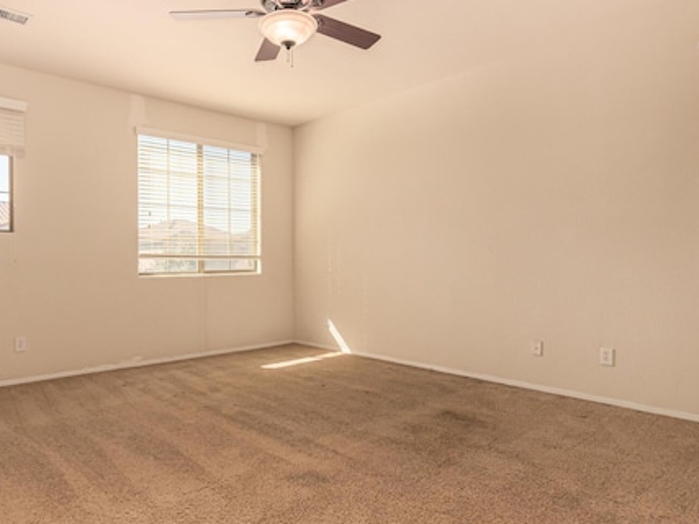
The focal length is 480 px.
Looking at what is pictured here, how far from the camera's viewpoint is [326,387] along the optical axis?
396 centimetres

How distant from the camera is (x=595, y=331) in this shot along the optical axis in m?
3.78

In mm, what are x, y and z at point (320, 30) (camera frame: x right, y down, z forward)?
(-183, -1353, 2778)

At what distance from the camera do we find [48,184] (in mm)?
3952

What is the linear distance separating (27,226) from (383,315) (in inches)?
137

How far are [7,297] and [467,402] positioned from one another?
12.6 ft

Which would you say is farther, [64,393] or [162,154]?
[162,154]

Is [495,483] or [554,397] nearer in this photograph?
[495,483]

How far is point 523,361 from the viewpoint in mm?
4127

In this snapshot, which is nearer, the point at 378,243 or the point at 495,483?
the point at 495,483

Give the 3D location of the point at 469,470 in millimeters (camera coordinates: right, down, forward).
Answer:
(585, 1047, 2480)

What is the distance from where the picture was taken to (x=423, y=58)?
4042 millimetres

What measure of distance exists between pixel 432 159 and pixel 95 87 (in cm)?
328

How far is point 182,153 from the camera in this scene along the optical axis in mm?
4954

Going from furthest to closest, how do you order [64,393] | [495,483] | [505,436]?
1. [64,393]
2. [505,436]
3. [495,483]

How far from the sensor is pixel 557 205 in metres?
3.95

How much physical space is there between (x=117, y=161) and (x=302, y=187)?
225 centimetres

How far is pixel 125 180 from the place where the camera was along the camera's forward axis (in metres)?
4.48

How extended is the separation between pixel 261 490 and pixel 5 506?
110 centimetres

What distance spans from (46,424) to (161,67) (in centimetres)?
294

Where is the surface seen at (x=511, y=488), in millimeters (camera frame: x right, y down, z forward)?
(732, 1045, 2304)

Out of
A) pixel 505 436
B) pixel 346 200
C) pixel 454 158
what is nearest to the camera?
pixel 505 436

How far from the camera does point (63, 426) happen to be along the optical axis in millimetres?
2841
